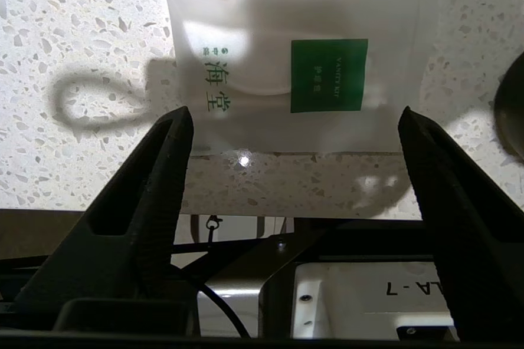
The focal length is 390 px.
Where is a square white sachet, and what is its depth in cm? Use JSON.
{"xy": [300, 69], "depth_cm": 14.9}
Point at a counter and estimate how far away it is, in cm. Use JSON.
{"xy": [6, 42], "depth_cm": 14.7}
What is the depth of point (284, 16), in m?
0.141
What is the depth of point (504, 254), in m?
0.079
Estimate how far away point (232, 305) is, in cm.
31.5
